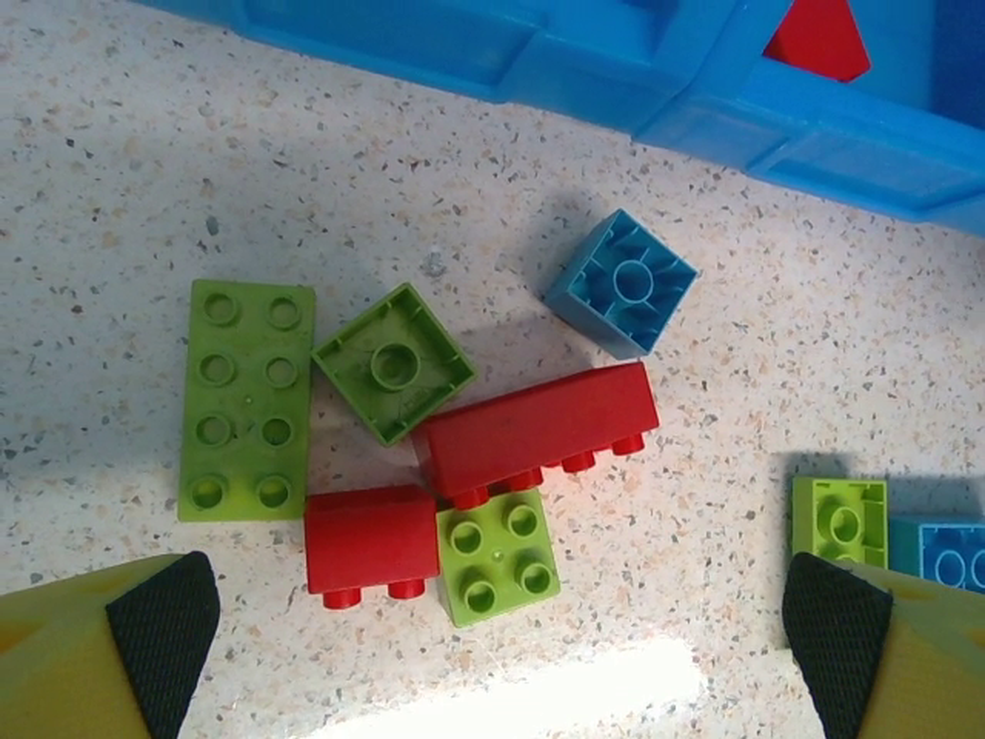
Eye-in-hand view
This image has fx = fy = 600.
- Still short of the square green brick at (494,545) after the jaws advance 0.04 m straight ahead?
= Yes
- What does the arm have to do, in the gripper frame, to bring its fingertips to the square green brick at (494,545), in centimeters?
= left by 0.2; down by 4.4; forward by 5.6
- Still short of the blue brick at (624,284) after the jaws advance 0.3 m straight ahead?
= No
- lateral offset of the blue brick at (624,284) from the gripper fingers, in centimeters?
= right by 3.7
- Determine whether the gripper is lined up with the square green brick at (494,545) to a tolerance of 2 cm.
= No
